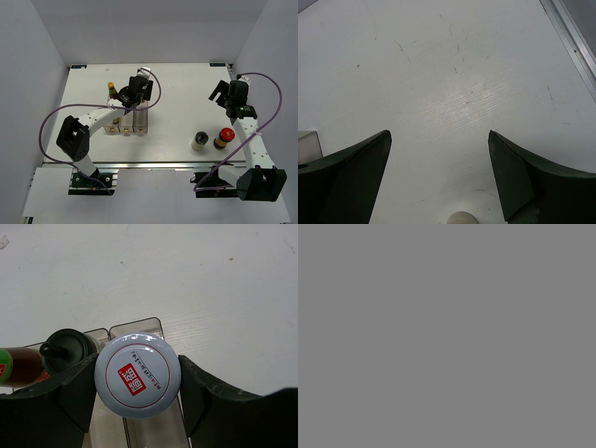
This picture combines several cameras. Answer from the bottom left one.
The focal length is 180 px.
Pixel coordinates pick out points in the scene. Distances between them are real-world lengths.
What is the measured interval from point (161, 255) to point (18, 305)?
0.978 ft

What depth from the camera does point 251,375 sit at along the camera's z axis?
0.300 m

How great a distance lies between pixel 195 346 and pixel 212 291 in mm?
106

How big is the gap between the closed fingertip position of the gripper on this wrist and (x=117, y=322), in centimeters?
19.8

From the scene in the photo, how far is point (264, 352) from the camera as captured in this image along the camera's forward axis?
305 mm

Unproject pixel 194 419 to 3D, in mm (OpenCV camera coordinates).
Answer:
(26, 43, 96)

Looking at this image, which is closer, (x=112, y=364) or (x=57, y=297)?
(x=112, y=364)

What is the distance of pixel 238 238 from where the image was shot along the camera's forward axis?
0.345 m

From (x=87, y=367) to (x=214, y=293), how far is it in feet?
0.939

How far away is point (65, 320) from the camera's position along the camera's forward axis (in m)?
0.344

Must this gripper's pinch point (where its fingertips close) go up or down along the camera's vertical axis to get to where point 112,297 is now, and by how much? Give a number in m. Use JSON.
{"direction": "up", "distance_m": 0.093}

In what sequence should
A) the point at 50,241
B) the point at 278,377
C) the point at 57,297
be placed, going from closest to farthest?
the point at 278,377, the point at 57,297, the point at 50,241

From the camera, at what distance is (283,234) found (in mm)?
339

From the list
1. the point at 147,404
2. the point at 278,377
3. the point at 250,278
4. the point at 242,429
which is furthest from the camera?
the point at 250,278

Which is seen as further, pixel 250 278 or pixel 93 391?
pixel 250 278

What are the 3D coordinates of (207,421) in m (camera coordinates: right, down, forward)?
(0.026, 0.034, 0.075)

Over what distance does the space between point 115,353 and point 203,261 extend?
0.974 feet

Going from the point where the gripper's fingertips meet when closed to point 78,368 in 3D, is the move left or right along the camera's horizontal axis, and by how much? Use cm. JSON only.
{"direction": "left", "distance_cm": 3.5}

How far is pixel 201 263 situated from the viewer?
1.122 ft

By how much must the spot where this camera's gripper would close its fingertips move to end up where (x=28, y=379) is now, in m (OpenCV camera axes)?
(-0.141, 0.035, 0.077)

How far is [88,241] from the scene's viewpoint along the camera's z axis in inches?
14.57

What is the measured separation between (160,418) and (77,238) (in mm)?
382

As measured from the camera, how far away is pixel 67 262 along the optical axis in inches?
14.39

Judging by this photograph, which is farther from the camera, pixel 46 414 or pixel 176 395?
pixel 176 395

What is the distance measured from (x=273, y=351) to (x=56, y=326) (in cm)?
38.6

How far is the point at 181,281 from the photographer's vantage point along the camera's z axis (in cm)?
33.9

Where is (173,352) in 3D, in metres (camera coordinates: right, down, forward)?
(0.019, 0.010, 0.126)
